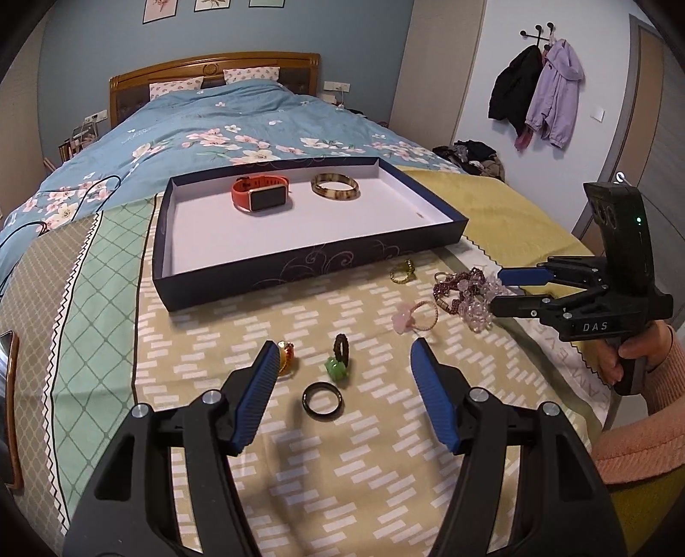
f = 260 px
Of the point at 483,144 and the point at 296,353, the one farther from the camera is the point at 483,144.
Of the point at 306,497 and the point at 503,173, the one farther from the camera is the point at 503,173.
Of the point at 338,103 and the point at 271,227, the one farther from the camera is the point at 338,103.
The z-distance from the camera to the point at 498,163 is 1.45m.
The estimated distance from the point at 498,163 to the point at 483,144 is 0.17m.
